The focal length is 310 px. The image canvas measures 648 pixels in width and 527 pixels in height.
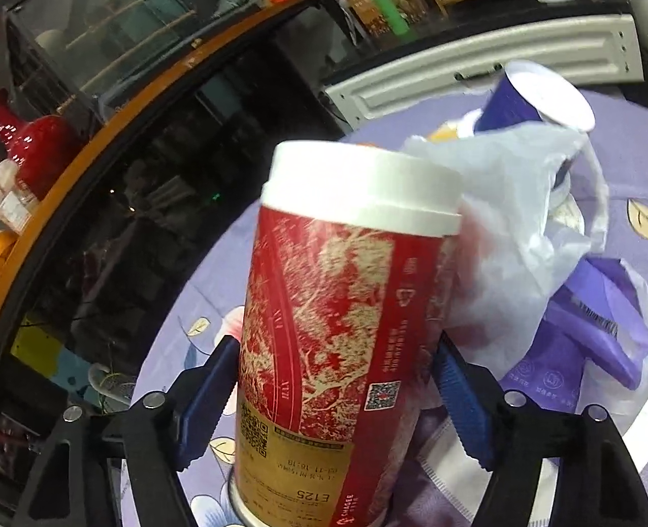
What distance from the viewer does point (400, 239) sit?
72 millimetres

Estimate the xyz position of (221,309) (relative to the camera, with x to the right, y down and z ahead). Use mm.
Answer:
(-126, 57, 368)

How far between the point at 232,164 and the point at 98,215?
1055mm

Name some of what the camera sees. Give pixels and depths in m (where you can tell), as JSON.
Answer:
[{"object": "white plastic bag", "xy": [511, 219], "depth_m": 0.085}, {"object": "purple packet", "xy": [597, 321], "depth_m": 0.065}, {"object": "curved wooden counter", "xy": [78, 169], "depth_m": 0.367}, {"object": "tall red paper cup", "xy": [334, 321], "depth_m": 0.075}, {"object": "red vase", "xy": [34, 143]}]

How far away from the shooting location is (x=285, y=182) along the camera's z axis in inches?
3.17

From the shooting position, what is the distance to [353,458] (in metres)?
0.08

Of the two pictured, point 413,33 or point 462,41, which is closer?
point 462,41

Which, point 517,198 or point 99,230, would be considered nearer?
point 517,198

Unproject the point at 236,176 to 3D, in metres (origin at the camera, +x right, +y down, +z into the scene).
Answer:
(-0.433, -0.426, 1.459)

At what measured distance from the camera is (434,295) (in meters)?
0.08

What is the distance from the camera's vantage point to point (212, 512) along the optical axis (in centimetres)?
19.3

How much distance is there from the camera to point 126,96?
458mm

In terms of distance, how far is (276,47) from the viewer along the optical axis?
1.09 meters

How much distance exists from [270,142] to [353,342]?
1537 mm

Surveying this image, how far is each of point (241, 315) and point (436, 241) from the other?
0.29m

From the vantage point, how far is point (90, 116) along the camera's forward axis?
485mm

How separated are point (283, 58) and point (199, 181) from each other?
2.469 ft

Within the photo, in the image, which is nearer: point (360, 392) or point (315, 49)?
point (360, 392)
